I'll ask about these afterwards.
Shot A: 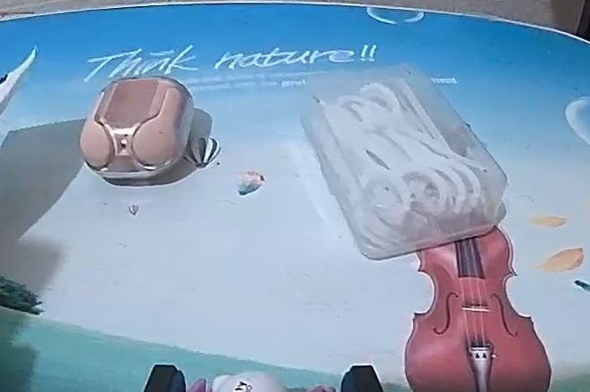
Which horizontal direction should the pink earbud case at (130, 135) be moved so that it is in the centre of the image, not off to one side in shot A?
right
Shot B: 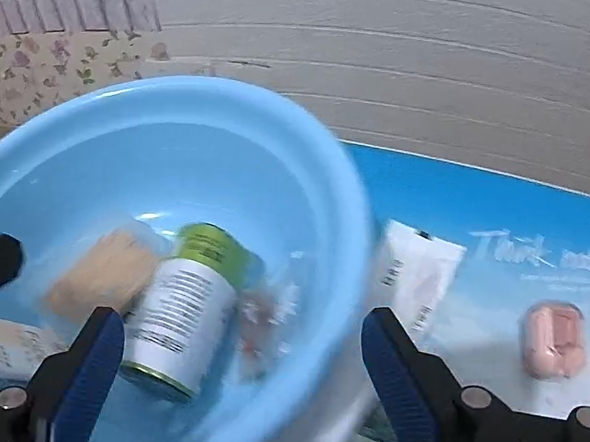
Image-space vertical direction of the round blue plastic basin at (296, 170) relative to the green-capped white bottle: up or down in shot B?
up
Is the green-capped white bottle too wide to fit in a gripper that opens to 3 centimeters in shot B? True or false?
True.
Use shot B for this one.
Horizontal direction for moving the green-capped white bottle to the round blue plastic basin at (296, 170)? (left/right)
right
